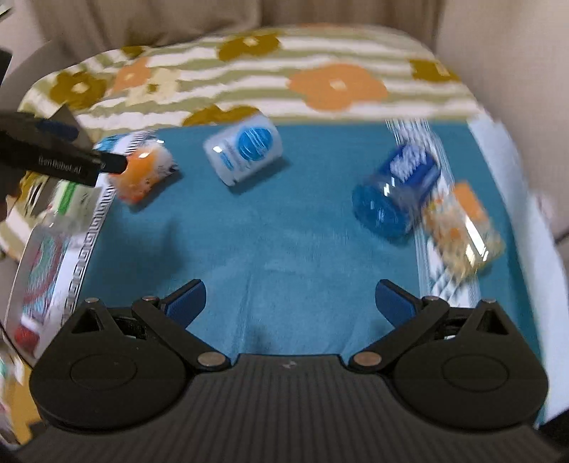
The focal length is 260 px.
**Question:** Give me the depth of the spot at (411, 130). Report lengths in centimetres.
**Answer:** 34.2 cm

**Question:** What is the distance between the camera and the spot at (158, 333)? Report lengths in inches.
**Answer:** 2.6 in

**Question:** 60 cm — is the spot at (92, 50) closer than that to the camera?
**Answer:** no

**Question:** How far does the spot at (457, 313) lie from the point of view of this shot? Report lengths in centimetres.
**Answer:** 7.8 cm

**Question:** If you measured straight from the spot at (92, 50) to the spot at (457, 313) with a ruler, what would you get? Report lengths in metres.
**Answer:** 1.881 m

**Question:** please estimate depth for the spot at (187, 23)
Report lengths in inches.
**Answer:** 41.1 in

